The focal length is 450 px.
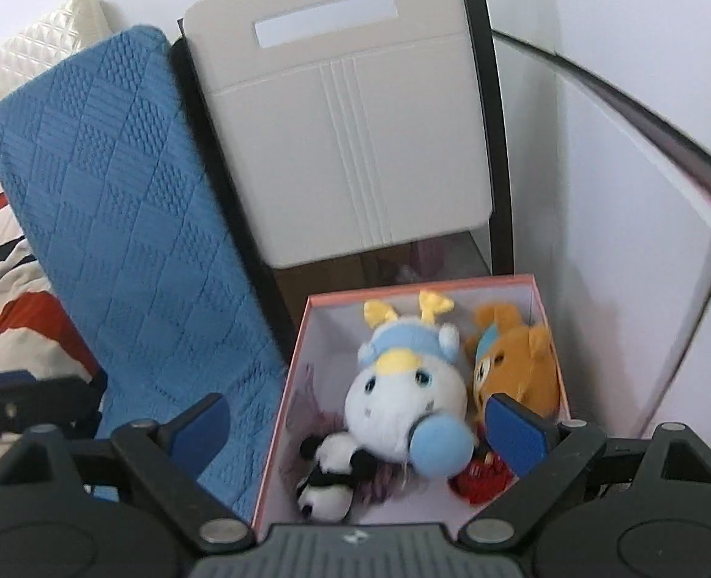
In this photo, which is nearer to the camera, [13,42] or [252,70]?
[252,70]

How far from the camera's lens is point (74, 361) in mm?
694

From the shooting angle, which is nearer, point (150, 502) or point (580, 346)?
point (150, 502)

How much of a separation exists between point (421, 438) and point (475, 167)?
30.8 cm

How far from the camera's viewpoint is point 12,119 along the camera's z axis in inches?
17.01

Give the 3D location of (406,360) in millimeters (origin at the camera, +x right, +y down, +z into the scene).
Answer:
(51, 71, 460)

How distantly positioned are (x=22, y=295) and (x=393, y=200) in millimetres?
705

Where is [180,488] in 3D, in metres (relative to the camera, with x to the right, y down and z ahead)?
(-0.030, 0.033, 0.070)

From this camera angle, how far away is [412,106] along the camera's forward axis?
18.46 inches

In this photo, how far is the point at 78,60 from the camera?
0.409 meters

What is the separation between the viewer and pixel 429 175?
1.701ft

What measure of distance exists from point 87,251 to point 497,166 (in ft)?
1.794

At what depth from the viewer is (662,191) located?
1.065ft

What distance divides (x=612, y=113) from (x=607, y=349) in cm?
28.0

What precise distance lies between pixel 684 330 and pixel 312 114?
0.415 meters

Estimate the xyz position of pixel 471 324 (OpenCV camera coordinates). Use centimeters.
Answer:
(15.2, 4.5, 59.6)

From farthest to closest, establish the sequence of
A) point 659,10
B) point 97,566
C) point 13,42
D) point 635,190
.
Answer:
point 13,42
point 635,190
point 659,10
point 97,566

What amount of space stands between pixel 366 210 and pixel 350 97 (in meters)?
0.135

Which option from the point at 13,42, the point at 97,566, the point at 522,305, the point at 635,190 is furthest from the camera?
the point at 13,42

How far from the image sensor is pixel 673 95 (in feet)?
0.941

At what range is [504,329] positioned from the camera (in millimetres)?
530

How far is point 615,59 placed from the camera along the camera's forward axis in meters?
0.356

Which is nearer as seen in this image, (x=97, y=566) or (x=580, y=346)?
(x=97, y=566)
